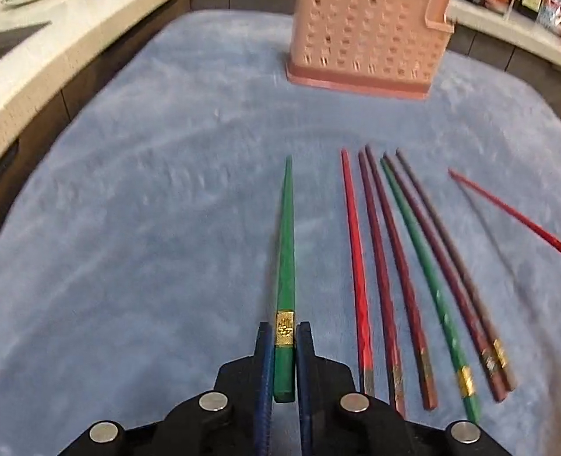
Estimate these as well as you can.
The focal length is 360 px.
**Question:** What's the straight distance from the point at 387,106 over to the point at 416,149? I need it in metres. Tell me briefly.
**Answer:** About 0.079 m, straight-line.

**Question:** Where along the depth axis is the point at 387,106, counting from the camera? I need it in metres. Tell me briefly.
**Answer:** Close to 0.393 m.

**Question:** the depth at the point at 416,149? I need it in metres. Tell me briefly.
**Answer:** 0.346 m from the camera.

